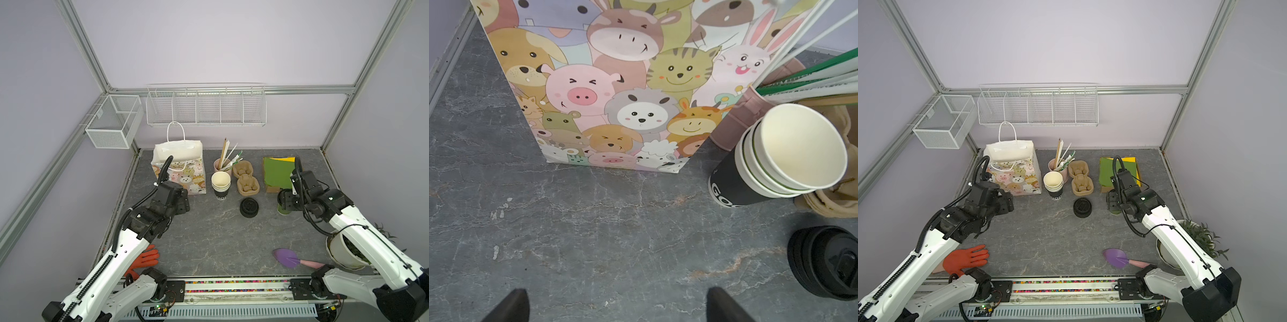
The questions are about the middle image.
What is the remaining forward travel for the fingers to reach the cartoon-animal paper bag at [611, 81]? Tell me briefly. Approx. 145 mm.
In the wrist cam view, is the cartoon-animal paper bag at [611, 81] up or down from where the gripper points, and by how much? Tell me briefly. Should be 68 mm up.
